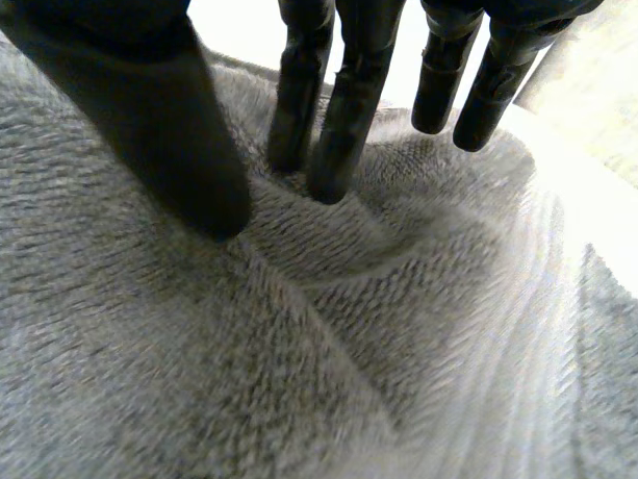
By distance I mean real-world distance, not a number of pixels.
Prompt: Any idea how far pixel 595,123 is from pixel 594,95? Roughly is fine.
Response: The Euclidean distance from pixel 595,123 to pixel 594,95 measures 2 inches.

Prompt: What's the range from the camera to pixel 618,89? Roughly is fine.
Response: In camera coordinates, pixel 618,89 has a depth of 25 inches.

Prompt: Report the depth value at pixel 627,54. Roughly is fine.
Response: The distance between the lens and pixel 627,54 is 25 inches.

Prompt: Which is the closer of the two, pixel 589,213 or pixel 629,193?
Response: Between pixel 589,213 and pixel 629,193, the one that comes first in depth is pixel 589,213.

